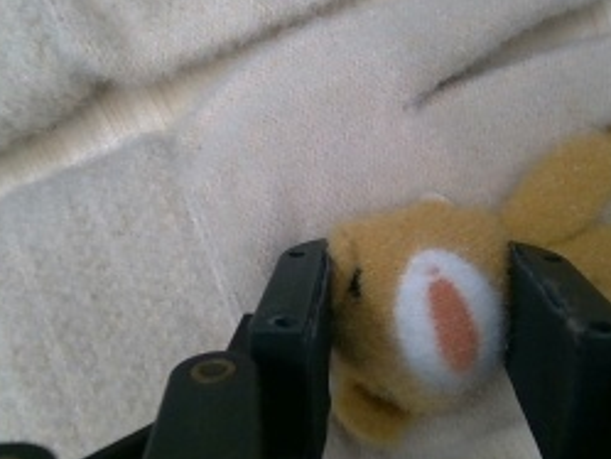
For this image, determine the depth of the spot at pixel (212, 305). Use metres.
0.122 m
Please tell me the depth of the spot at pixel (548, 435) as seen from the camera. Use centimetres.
6.9 cm
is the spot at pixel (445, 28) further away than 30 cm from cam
No
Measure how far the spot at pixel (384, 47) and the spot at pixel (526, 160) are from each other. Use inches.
1.6 in
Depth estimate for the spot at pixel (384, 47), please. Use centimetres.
11.7 cm
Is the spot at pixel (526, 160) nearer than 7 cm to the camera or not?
No
